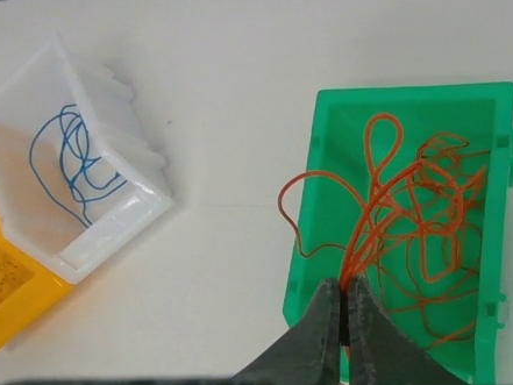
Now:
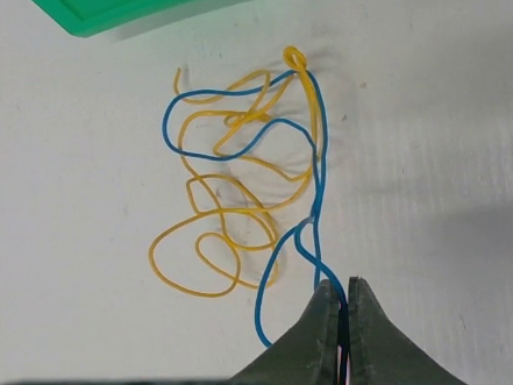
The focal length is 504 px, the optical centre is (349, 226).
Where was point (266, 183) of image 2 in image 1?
out of view
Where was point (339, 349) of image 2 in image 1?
on the gripper
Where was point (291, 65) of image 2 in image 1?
out of view
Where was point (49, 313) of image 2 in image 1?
out of view
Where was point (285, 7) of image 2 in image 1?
out of view
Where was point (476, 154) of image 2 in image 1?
out of view
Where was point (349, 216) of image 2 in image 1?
out of view
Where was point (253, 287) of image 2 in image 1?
out of view
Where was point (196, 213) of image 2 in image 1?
out of view
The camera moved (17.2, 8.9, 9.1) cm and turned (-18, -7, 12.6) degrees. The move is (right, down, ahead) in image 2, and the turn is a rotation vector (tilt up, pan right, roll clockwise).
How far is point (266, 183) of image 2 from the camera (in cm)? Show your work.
Match in image 1: out of view, so can't triangulate
Estimated depth: about 25.2 cm
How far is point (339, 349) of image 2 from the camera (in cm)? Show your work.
Match in image 1: it moves with the camera, so can't triangulate
Estimated depth: about 9.6 cm
